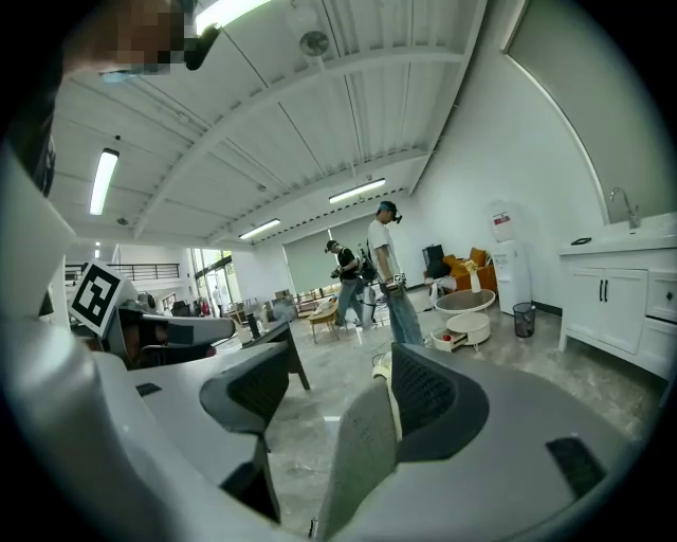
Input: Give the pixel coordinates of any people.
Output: <386, 275>
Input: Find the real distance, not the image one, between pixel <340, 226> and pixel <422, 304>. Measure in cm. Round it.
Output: 307
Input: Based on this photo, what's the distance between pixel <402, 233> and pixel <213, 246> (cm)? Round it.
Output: 519
